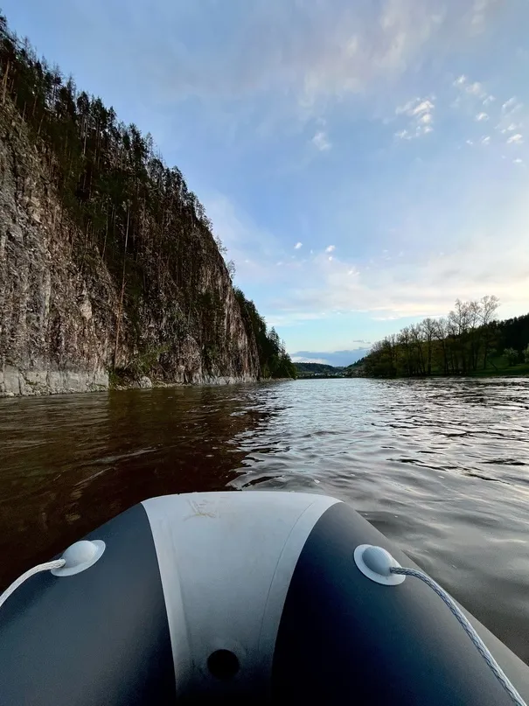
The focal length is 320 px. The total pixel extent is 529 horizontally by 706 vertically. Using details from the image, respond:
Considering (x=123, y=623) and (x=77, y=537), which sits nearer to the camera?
(x=123, y=623)

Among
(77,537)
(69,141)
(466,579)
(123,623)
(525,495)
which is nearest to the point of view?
(123,623)

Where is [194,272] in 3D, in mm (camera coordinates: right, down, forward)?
(-10799, -12419, 49906)

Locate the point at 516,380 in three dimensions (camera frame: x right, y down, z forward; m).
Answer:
(23.47, 2.53, 30.12)

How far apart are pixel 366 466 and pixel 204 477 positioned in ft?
6.83

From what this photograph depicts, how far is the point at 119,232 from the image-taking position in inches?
1483

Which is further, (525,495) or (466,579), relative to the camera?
(525,495)

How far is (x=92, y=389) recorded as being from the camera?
81.1 feet

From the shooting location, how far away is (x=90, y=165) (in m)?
35.6

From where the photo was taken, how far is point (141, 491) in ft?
11.1

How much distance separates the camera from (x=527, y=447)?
4.98 metres

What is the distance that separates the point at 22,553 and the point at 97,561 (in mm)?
1459

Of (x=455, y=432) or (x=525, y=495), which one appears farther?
(x=455, y=432)

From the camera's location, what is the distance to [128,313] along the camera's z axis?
109 feet

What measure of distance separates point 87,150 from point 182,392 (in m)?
33.0

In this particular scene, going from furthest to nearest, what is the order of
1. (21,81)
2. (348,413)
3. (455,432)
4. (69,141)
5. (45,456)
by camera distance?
(69,141)
(21,81)
(348,413)
(455,432)
(45,456)

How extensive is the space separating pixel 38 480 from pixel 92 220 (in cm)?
3432

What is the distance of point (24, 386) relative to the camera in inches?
744

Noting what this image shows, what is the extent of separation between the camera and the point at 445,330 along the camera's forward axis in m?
53.0

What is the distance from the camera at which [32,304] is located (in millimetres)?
19984

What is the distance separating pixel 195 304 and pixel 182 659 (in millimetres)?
48514

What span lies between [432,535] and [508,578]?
0.56 meters

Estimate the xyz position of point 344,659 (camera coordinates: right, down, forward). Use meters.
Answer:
(0.24, 0.94, 1.00)
